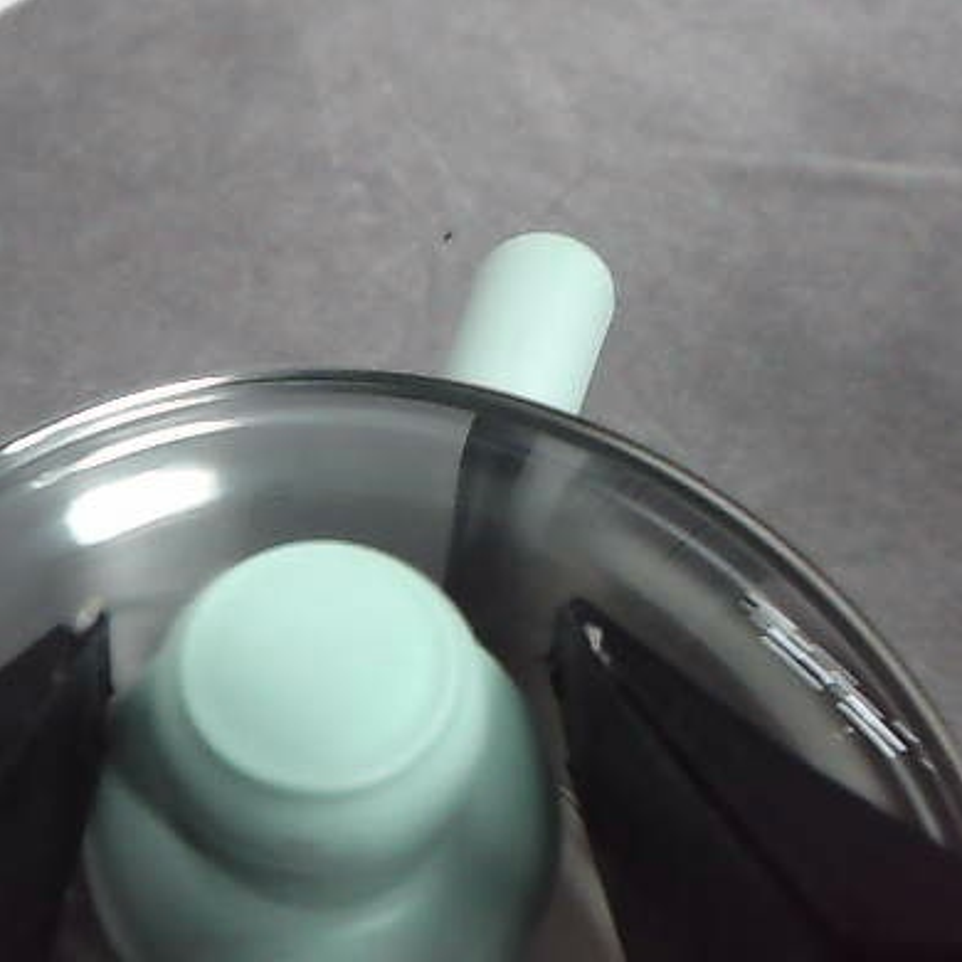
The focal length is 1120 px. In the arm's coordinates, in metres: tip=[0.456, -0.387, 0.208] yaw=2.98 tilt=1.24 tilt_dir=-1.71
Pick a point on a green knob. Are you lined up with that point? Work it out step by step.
Green knob: pixel (324, 743)
Going straight down, the gripper lands at: (340, 640)
Gap right in the picture ≈ -0.001 m
Gap up in the picture ≈ -0.020 m
Picture right, in the arm's axes = (cos(yaw), sin(yaw)) = (cos(2.98), sin(2.98)) = (-0.987, 0.161)
Picture up, in the arm's axes = (-sin(yaw), cos(yaw)) = (-0.161, -0.987)
Move = gap right × picture right + gap up × picture up = -0.001 × (-0.987, 0.161) + (-0.020) × (-0.161, -0.987) = (0.004, 0.020) m
New position = tip + move = (0.456, -0.387) + (0.004, 0.020) = (0.460, -0.367) m
Length of the move = √(0.004² + 0.020²) = 0.02040 m
Lined up (within 0.02 m)? 0.02040 ≥ 0.02, so no
